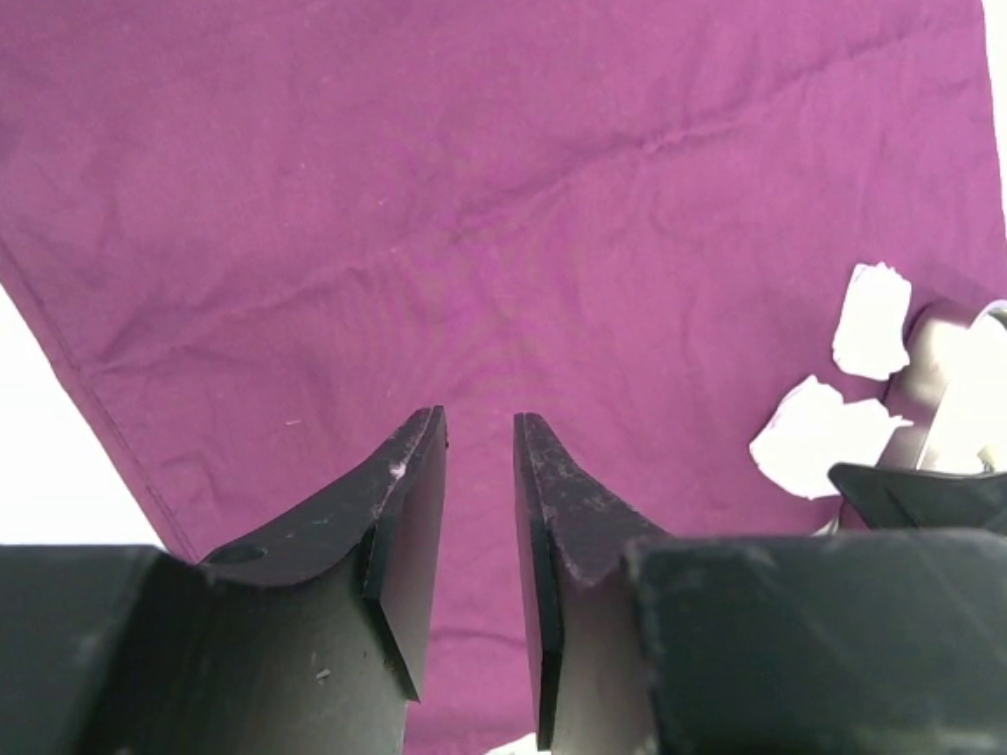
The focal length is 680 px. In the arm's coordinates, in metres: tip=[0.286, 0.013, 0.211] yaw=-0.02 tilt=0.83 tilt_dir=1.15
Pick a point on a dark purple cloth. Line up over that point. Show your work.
Dark purple cloth: pixel (300, 181)
Where the gripper would land: (333, 327)
Offset right in the picture ≈ -0.012 m
Offset up in the picture ≈ 0.069 m
Picture right, in the arm's axes = (cos(yaw), sin(yaw)) = (cos(-0.02), sin(-0.02)) = (1.000, -0.020)
Picture up, in the arm's axes = (-sin(yaw), cos(yaw)) = (0.020, 1.000)
Move = offset right · picture right + offset up · picture up = -0.012 · (1.000, -0.020) + 0.069 · (0.020, 1.000) = (-0.011, 0.069) m
Target = tip + move = (0.286, 0.013) + (-0.011, 0.069) = (0.275, 0.082) m
Distance to move = √((-0.011)² + 0.069²) = 0.070 m
Lined up before moving (within 0.02 m)? 0.070 ≥ 0.02, so no
